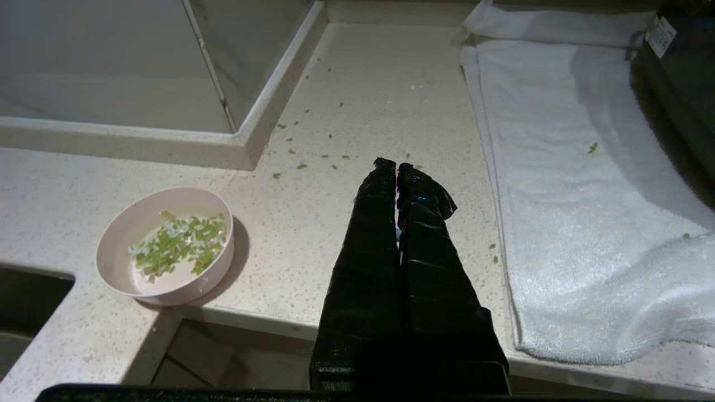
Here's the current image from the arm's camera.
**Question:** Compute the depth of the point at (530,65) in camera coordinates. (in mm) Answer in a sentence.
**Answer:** The range from the camera to the point at (530,65) is 545 mm.

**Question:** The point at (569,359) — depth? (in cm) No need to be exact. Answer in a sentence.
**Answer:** The point at (569,359) has a depth from the camera of 28 cm.

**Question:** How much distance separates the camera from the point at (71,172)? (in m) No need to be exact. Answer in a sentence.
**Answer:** Seen from the camera, the point at (71,172) lies at a depth of 0.46 m.

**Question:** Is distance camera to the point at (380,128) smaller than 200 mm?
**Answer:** No

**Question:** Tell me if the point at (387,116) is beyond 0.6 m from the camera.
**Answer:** No

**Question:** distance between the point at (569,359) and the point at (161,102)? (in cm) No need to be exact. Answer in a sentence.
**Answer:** The vector from the point at (569,359) to the point at (161,102) has a length of 47 cm.

